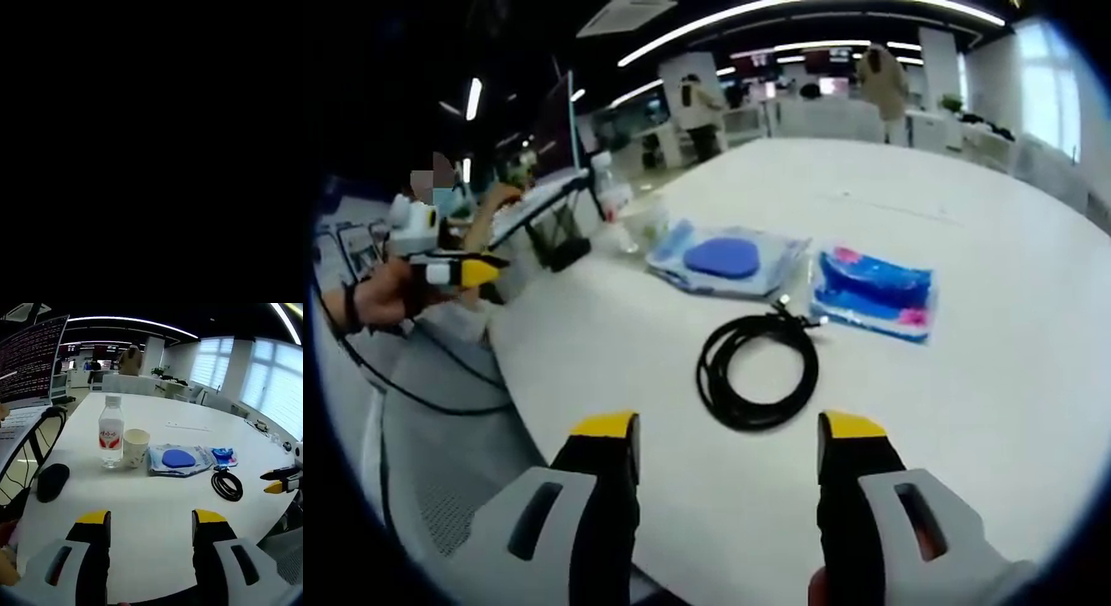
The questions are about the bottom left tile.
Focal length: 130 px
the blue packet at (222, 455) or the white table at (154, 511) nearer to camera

That would be the white table.

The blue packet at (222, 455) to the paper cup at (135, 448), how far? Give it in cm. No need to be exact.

Straight line: 33 centimeters.

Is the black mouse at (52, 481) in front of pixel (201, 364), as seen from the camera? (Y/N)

Y

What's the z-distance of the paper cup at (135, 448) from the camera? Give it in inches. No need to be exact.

That's 11 inches.

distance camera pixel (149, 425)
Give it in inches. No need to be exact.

Roughly 22 inches.

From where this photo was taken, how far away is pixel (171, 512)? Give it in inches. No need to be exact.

10 inches.

